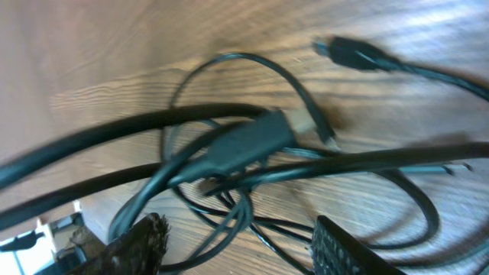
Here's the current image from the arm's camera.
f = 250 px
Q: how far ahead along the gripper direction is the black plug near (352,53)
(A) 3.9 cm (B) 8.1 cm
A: B
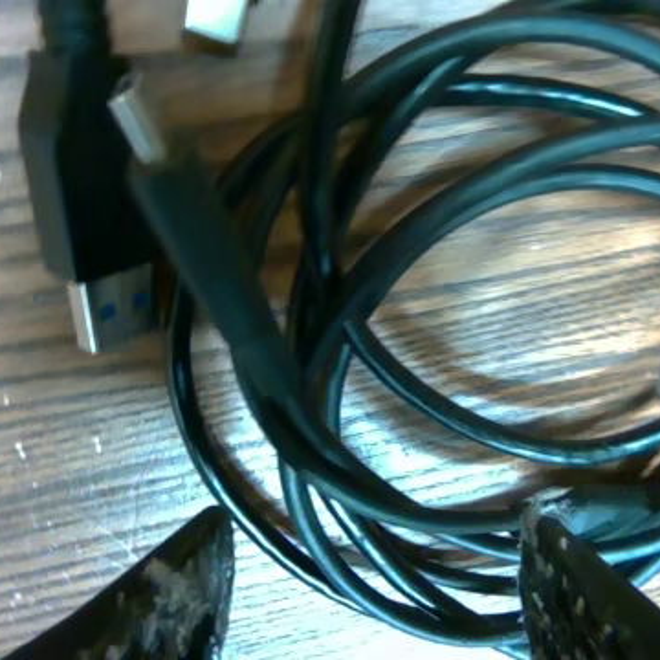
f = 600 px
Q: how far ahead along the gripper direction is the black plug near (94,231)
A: 0.7 cm
